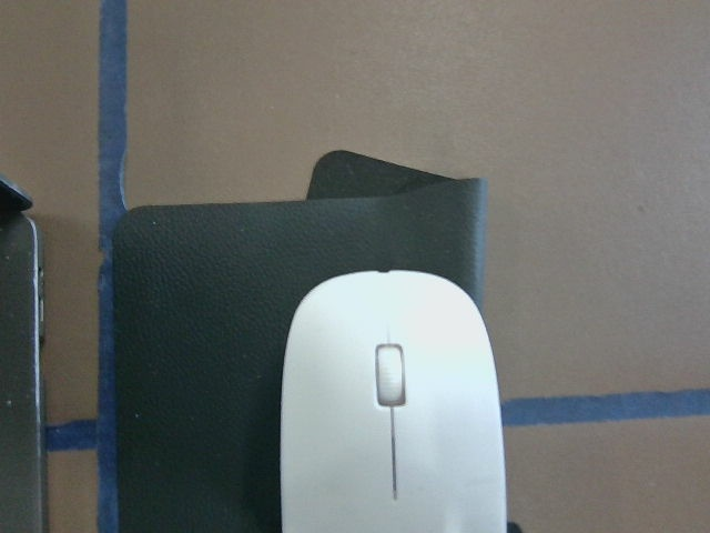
Is point [462, 30] nearer to the camera than the white mouse seen at [388, 399], or the other way round? white mouse seen at [388, 399]
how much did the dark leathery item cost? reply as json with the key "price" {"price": "can't tell from the photo"}
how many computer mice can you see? there is one computer mouse.
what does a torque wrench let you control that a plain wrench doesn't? it lets you tighten a bolt to a set amount of torque.
What is the distance between the camera and point [205, 20]? [centimeters] No need to be exact. 19
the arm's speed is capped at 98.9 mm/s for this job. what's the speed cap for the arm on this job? the arm's speed is capped at 98.9 mm/s.
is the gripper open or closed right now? i can't tell, since no gripper jaws are clearly in view.
